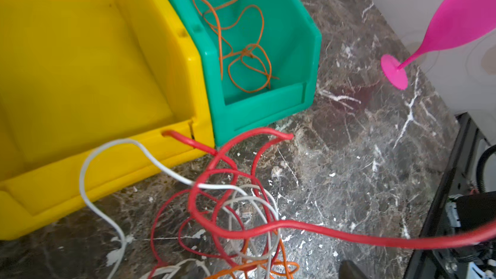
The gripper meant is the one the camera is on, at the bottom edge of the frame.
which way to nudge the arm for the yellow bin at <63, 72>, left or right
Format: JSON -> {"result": "left"}
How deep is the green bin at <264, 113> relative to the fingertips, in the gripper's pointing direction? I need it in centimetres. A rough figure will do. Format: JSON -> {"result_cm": 12}
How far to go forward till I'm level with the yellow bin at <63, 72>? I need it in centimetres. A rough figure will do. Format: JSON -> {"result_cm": 10}
